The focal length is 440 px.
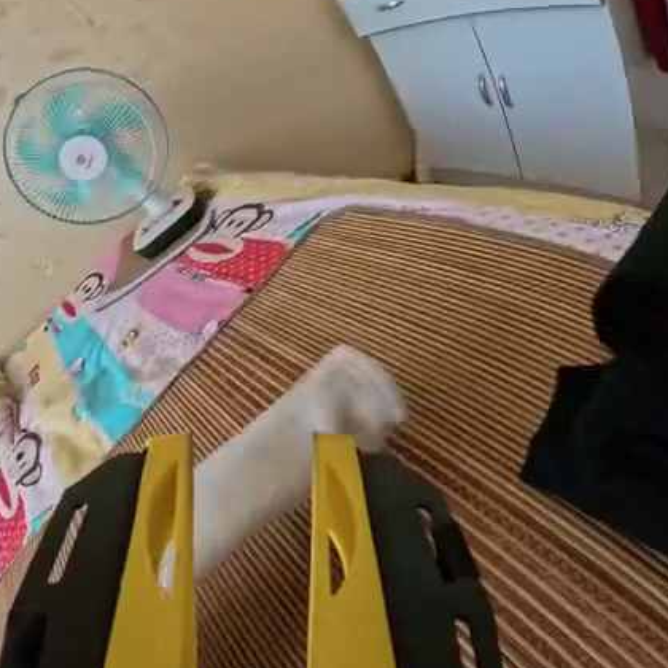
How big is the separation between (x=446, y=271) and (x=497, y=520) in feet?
1.016

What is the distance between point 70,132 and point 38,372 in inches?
24.31

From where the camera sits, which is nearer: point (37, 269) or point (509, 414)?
point (509, 414)

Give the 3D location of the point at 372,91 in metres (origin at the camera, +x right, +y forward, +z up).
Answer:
(0.182, 1.697, 0.963)

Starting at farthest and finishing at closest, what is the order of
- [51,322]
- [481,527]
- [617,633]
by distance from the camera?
[51,322] > [481,527] > [617,633]

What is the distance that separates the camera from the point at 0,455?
0.809 meters

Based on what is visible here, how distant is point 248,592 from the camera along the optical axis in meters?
0.377

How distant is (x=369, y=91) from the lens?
1.686 m

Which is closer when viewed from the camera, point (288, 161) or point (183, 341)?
point (183, 341)

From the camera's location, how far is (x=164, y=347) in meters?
0.758

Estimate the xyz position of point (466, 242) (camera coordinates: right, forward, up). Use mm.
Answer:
(168, 565, 119)

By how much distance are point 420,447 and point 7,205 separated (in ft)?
4.331

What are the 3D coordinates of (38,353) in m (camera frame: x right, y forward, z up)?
(-0.823, 1.084, -0.017)

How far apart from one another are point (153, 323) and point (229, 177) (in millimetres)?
541

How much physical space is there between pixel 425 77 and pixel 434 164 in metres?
0.409

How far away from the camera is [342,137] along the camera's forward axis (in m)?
1.679

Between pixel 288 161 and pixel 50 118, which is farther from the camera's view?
pixel 288 161

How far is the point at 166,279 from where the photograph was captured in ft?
3.133

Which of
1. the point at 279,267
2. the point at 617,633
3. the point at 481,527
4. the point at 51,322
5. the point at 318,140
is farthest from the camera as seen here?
the point at 318,140

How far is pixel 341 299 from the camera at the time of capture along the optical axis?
1.973 feet

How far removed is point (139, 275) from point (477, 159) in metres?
1.324

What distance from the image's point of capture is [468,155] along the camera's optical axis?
1.710 meters

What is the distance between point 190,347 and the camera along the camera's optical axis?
2.335 feet
